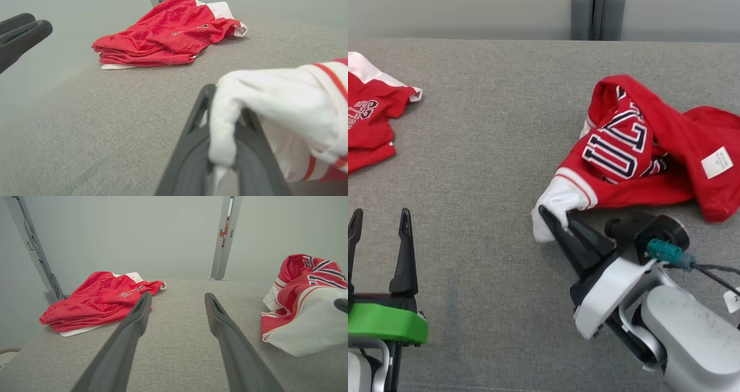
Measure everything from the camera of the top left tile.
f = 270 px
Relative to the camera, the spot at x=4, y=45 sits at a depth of 196 millimeters.
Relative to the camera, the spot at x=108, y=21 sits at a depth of 875 millimeters.
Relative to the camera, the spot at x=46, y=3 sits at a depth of 771 millimeters.
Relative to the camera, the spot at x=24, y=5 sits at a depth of 750 millimeters.
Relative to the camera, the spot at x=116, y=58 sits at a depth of 446 millimeters.
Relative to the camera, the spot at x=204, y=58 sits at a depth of 390 millimeters.
